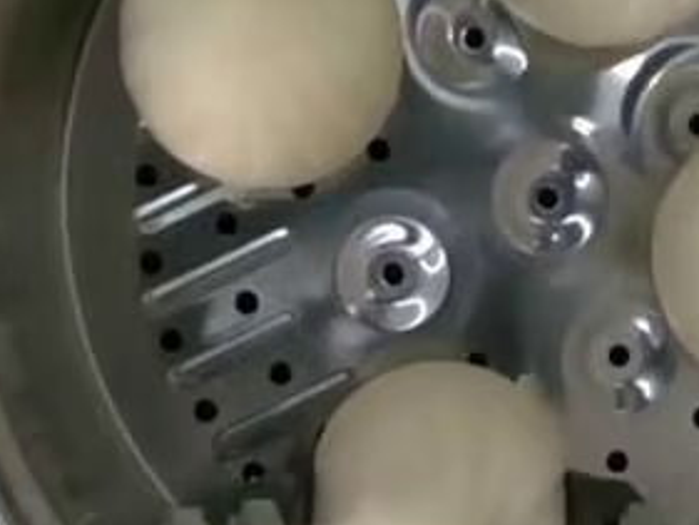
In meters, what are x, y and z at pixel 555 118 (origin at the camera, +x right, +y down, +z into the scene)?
(0.061, -0.042, 0.238)

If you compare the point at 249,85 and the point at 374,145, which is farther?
the point at 374,145

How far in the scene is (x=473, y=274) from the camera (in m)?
0.239

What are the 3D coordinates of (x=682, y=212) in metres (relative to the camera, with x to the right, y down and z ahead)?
(0.091, -0.013, 0.217)

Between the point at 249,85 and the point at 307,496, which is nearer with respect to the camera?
the point at 249,85

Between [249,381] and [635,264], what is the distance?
11.9cm

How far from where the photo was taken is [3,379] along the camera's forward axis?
0.185 meters

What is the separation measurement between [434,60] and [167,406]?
5.02 inches

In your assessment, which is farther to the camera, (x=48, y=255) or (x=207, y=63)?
(x=48, y=255)

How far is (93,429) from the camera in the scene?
221mm

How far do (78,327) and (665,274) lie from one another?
0.544 ft

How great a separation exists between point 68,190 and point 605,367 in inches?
6.47

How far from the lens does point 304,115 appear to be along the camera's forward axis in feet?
0.667

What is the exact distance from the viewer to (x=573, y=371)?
239mm

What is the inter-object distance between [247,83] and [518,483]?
5.04 inches

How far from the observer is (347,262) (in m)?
0.241

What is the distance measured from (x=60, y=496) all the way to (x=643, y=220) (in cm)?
17.3

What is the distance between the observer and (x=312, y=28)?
0.197 metres

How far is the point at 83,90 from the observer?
0.239 metres

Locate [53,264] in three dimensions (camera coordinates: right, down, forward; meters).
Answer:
(-0.081, 0.001, 0.229)

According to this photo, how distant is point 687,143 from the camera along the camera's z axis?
23.7 cm
